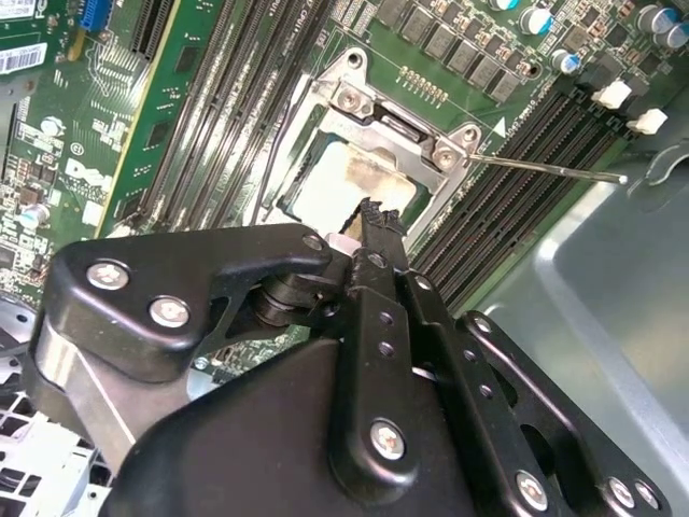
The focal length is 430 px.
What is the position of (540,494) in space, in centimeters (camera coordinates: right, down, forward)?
(3.1, 3.7, 6.5)

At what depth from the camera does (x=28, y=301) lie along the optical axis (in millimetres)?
219

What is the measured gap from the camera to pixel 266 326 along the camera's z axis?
10.6 centimetres

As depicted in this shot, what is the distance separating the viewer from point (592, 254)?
0.594ft

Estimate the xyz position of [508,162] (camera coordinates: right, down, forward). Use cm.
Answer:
(6.9, -3.9, 17.6)

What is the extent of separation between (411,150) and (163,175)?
0.104 meters

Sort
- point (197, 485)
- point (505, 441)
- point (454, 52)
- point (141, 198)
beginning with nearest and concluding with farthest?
point (197, 485) < point (505, 441) < point (454, 52) < point (141, 198)

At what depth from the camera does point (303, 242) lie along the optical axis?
0.363 feet

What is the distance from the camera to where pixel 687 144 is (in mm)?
159

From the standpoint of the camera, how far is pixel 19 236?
19.9 cm

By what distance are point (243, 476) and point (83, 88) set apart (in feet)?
0.551

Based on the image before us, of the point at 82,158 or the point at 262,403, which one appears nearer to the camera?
the point at 262,403

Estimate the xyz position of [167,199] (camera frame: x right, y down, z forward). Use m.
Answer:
(-0.076, -0.025, 0.186)

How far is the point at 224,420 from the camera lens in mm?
60

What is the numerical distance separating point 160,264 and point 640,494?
0.331 feet

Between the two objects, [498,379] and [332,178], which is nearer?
[498,379]

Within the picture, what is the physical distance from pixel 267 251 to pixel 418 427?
5.2cm

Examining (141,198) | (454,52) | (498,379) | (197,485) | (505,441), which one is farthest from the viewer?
(141,198)

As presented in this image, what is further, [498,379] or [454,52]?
[454,52]

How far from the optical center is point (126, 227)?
17.8 cm

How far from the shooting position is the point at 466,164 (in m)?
0.181

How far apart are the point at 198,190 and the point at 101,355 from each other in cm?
12.9

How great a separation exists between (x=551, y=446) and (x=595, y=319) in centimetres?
8.9
